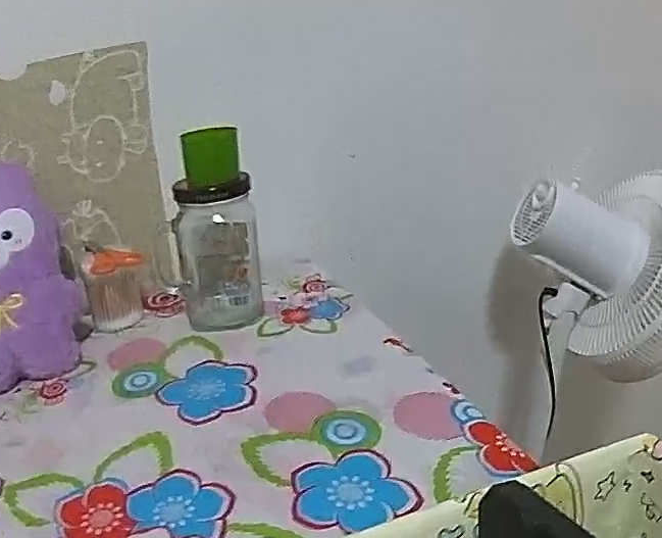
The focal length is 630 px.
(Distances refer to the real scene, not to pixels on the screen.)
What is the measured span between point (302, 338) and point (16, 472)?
0.28 m

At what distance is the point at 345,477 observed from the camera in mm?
395

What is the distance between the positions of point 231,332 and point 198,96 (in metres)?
0.27

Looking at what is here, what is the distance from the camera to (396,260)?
2.732 ft

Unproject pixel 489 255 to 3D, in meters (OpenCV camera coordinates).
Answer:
(0.226, -0.025, 0.893)

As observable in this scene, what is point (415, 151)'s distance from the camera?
79.2 cm

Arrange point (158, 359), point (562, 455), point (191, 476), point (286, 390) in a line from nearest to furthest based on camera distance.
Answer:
point (191, 476)
point (286, 390)
point (158, 359)
point (562, 455)

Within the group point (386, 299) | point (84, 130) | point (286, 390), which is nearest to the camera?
point (286, 390)

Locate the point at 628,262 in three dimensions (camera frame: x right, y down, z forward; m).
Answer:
(0.365, -0.024, 0.723)

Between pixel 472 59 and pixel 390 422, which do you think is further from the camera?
pixel 472 59

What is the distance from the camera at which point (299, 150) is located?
2.405ft

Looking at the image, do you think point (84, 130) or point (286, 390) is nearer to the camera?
point (286, 390)

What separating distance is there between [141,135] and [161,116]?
29mm

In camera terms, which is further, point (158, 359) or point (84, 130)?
point (84, 130)

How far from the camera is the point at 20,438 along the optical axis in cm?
45.4

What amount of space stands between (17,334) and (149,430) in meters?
0.17

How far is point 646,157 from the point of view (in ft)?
3.13

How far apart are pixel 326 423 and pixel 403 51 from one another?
0.49m

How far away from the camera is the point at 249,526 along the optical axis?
35.5 centimetres

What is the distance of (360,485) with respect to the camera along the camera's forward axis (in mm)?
387

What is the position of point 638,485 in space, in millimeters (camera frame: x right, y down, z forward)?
(151, 98, 267)

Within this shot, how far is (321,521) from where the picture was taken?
356 mm

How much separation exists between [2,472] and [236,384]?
20.4 centimetres
